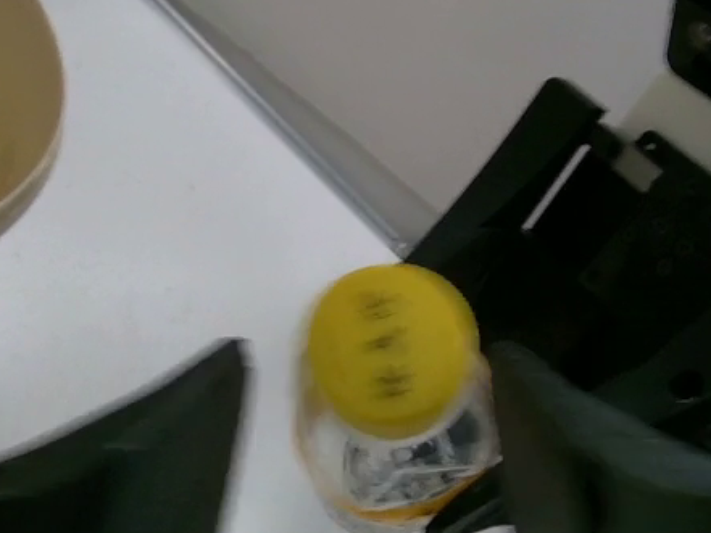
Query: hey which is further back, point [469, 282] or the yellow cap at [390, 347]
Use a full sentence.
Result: Comparing the yellow cap at [390, 347] and point [469, 282], the more distant object is point [469, 282].
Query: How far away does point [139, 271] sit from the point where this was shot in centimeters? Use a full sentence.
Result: Point [139, 271] lies at roughly 54.5 cm from the camera.
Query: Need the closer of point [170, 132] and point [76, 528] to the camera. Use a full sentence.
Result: Depth-wise, of point [170, 132] and point [76, 528], the nearer is point [76, 528].
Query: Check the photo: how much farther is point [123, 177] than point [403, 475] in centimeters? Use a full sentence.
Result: The difference in camera distance, point [123, 177] minus point [403, 475], is 44.3 cm.
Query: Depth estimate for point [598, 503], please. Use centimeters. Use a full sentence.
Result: The range from the camera to point [598, 503] is 7.0 cm.
